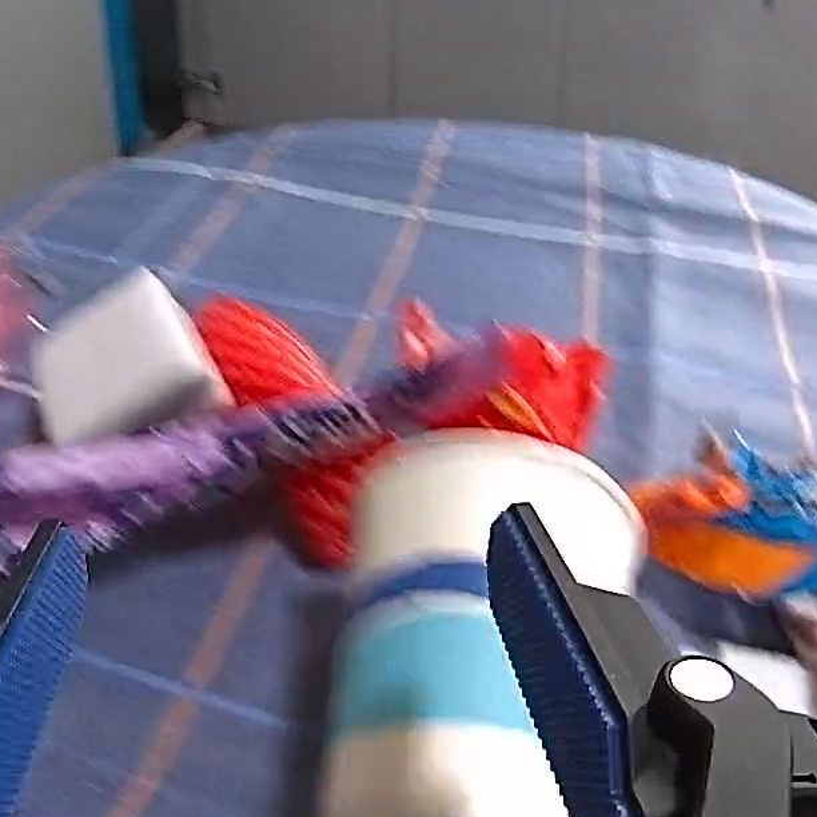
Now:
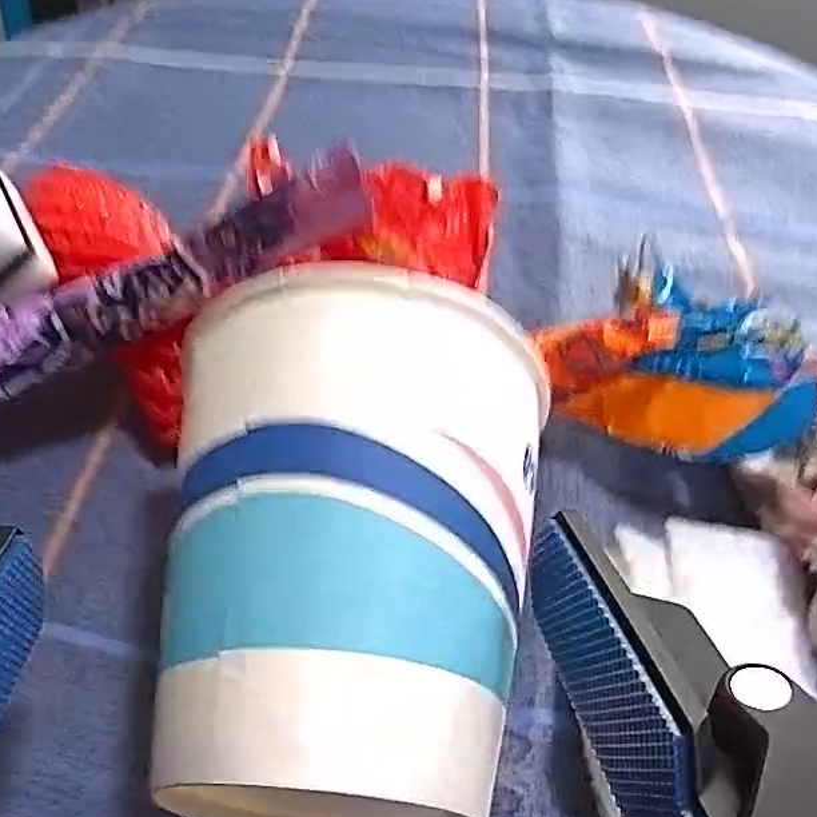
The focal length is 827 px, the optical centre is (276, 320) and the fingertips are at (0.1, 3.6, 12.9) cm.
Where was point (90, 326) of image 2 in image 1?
[268, 453]
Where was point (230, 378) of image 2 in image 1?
[400, 517]
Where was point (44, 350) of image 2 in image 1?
[234, 473]
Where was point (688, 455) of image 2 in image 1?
[745, 596]
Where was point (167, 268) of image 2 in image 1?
[338, 412]
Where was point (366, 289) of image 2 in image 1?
[522, 455]
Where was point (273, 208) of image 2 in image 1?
[430, 370]
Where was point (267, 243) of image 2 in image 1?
[420, 396]
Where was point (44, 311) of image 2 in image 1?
[223, 434]
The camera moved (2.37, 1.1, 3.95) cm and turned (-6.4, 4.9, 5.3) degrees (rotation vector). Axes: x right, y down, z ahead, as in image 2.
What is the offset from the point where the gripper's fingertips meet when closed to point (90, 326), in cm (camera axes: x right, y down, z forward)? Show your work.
Same point in image 1: (268, 453)
Lens distortion: small
Without the rotation = (268, 453) rotated by (6.4, -4.9, -5.3) degrees = (206, 363)
Parallax in x = 206 - 90 = 116 px
Pixels from centre = 206 - 276 = -70 px
Depth = (focal length · move right - pixels from centre · move ahead) / parallax = (827 · 2.37 - (-70) · 3.95) / 116 = (1959.99 - (-276.5)) / 116 = 2236.49 / 116 = 19.3 cm
Right of the camera = (x - centre x) · depth / focal length = (90 - 276) · 19.3 / 827 = -4.3 cm
Down from the camera = (y - centre y) · depth / focal length = (326 - 320) · 19.3 / 827 = 0.1 cm
From the fingertips = (right, down, depth) - fingertips = (-4.3, 0.1, 19.3) - (0.1, 3.6, 12.9) = (-4.4, -3.5, 6.4) cm
Is that point where the fingertips would close? no
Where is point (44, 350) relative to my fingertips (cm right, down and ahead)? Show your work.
Same point in image 1: (234, 473)
Lens distortion: small
Without the rotation = (234, 473) rotated by (6.4, -4.9, -5.3) degrees = (174, 386)
Parallax in x = 174 - 44 = 130 px
Pixels from centre = 174 - 276 = -102 px
Depth = (focal length · move right - pixels from centre · move ahead) / parallax = (827 · 2.37 - (-102) · 3.95) / 130 = (1959.99 - (-402.9)) / 130 = 2362.89 / 130 = 18.2 cm
Right of the camera ≈ -5.3 cm
Down from the camera ≈ 0.7 cm
From the fingertips = (right, down, depth) - fingertips = (-5.3, 0.7, 18.2) - (0.1, 3.6, 12.9) = (-5.4, -2.9, 5.3) cm
Is that point where the fingertips would close? no
